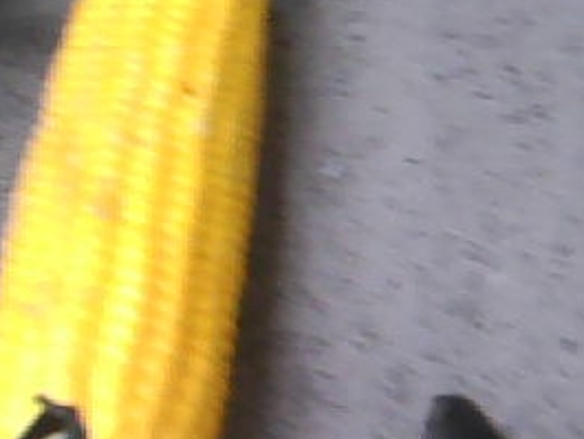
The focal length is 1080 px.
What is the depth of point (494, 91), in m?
0.27
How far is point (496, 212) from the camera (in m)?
0.25
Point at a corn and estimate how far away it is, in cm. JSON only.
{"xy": [106, 320], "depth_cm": 20.3}
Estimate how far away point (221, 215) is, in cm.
22.2
